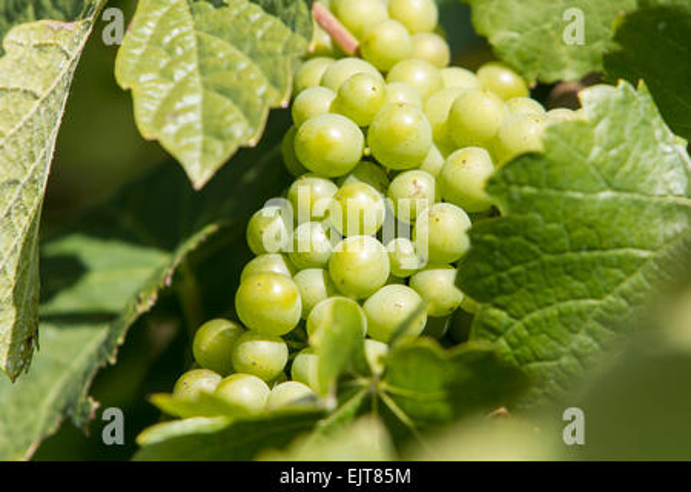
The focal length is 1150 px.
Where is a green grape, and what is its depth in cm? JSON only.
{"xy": [329, 145], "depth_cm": 24.3}
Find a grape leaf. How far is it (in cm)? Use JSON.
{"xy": [223, 437], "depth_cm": 21.3}
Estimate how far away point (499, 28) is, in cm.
28.7
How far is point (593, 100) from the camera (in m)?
0.232
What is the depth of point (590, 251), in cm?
22.5
